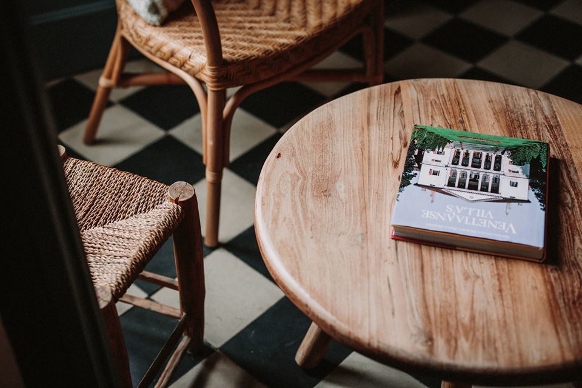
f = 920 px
The offset in depth of pixel (161, 39) relative to the woven rattan chair seat at (118, 220) is 0.4 m.
The camera sees pixel (33, 281) at a depth of 1.3 m.
Between the rattan chair leg at (190, 262) and pixel (14, 105), the one that comes first in depth is pixel (14, 105).
The book on table at (474, 193) lies at roughly 1.7 m from the camera.
The distance from the camera to pixel (578, 314) is 1.5 m.
Straight-line distance, pixel (161, 39) to the book on table at (474, 193): 0.9 m.
